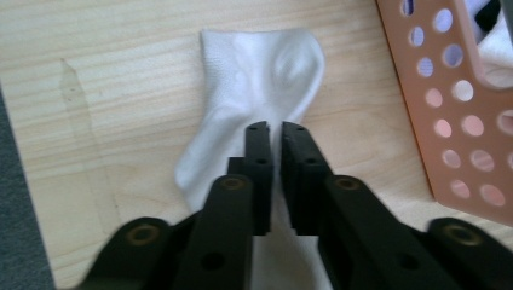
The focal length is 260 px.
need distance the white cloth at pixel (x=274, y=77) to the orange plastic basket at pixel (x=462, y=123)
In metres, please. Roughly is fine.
0.09m

